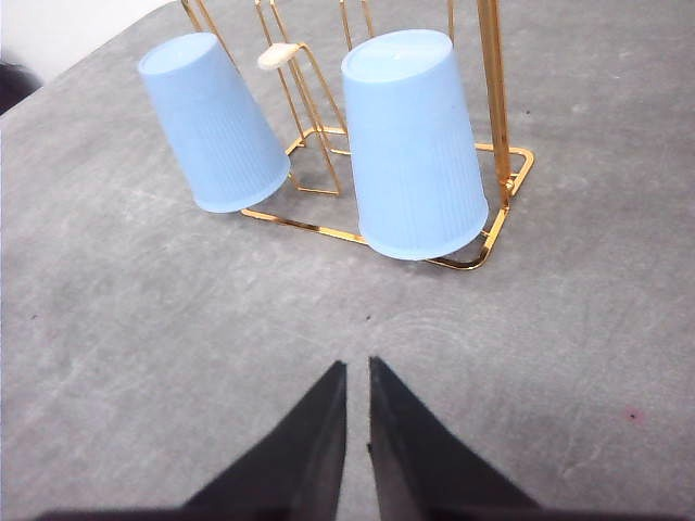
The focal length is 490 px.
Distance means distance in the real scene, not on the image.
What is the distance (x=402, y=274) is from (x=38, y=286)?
0.340 metres

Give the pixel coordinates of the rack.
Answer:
[494, 223]

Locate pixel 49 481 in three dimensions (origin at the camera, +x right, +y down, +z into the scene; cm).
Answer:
(-19.4, 14.0, 31.0)

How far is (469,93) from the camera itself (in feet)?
1.553

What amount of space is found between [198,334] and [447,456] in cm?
31.0

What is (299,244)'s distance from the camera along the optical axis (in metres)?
0.396

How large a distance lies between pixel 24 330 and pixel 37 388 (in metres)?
0.073

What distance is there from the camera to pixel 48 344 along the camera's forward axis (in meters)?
0.394

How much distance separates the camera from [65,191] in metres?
0.559

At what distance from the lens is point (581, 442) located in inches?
9.60

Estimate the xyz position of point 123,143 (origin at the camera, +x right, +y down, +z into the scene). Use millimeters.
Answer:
(-285, -141, 603)

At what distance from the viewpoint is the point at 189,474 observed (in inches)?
11.35

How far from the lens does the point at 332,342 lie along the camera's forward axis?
0.323 meters

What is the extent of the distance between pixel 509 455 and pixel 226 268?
254mm

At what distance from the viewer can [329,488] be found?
0.091 m

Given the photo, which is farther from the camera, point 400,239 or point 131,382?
point 131,382

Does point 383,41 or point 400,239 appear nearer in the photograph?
point 383,41

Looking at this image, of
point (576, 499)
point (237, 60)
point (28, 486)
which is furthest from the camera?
point (237, 60)
